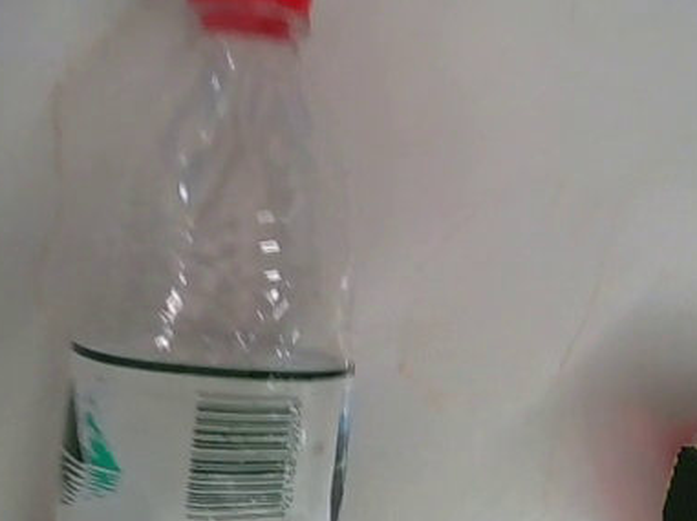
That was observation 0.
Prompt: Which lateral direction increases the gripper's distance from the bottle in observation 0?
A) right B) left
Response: A

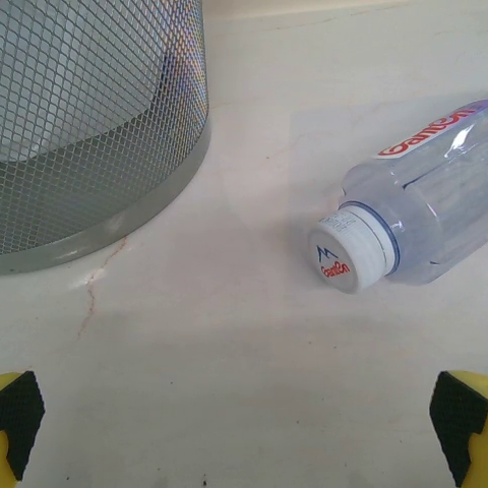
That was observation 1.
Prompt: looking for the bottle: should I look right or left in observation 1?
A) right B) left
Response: A

